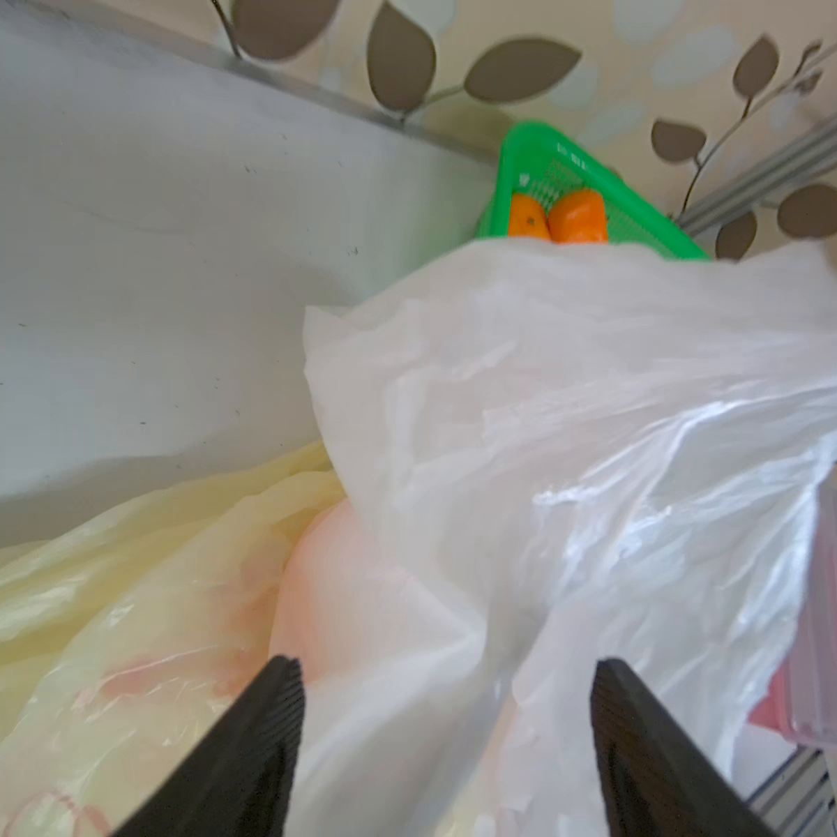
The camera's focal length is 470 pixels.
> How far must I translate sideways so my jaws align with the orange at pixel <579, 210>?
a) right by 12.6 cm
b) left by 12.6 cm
a)
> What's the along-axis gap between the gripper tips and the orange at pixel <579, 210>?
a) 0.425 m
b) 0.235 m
a)
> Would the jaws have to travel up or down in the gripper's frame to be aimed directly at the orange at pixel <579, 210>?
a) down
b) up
b)
